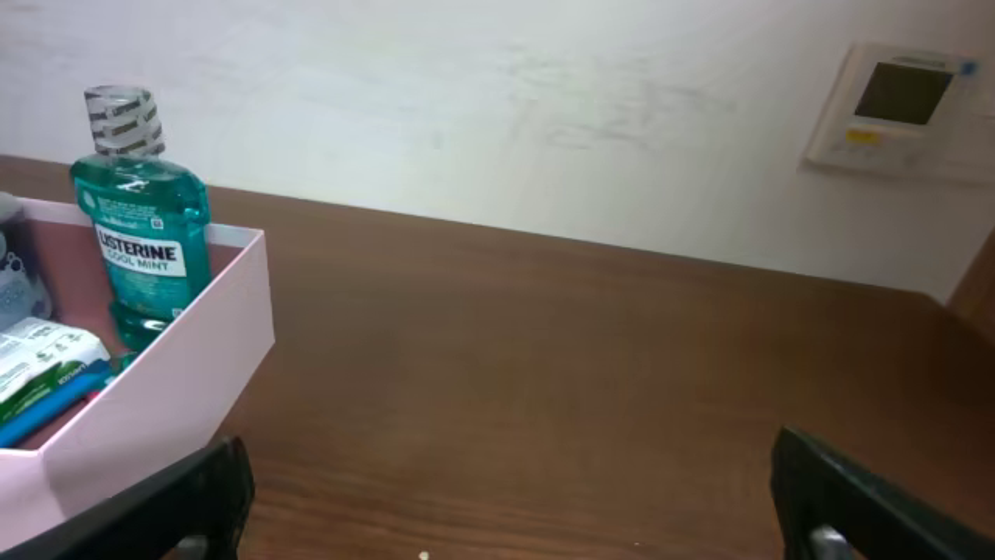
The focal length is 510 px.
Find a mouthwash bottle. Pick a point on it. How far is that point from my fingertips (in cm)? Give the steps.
Where the fingertips would meet: pixel (491, 463), depth ~ 9.5 cm
Mouthwash bottle: pixel (140, 195), depth ~ 28.2 cm
Forward = object depth - fingertip depth = 28.2 - 9.5 = 18.7 cm
Right of the fingertips ~ -19.9 cm
Down from the fingertips ~ -8.2 cm
Total distance = sqrt(forward**2 + right**2 + down**2) = sqrt(18.7**2 + (-19.9)**2 + (-8.2)**2) = 28.5 cm
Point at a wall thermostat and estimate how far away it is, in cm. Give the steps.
Position in the image: (899, 101)
Opposite edges: (829, 99), (956, 121)
Span in pixels = sqrt((956 - 829)**2 + (121 - 99)**2) = 129 px
Physical span ~ 13.6 cm
Depth = focal length * physical span / span in pixels = 510 * 13.6 / 129 = 53.8 cm
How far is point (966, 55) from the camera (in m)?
0.502
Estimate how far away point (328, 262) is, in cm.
49.8
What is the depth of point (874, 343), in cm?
50.8
